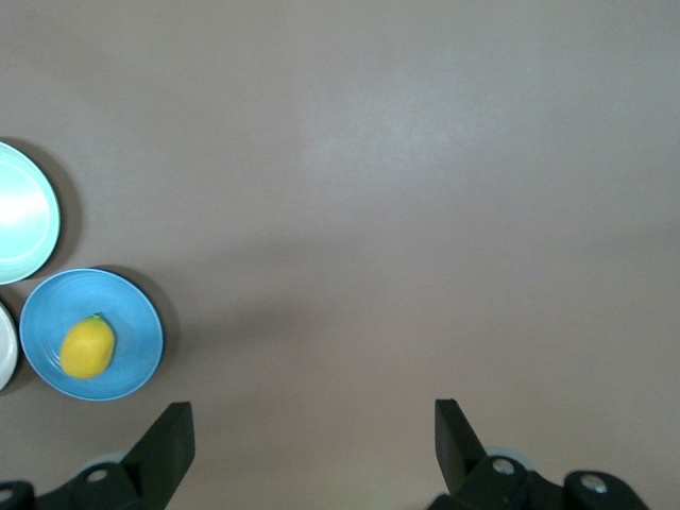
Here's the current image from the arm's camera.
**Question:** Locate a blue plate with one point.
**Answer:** (131, 320)

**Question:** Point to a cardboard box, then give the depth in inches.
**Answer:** No cardboard box visible.

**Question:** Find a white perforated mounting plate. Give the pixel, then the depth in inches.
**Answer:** No white perforated mounting plate in this image.

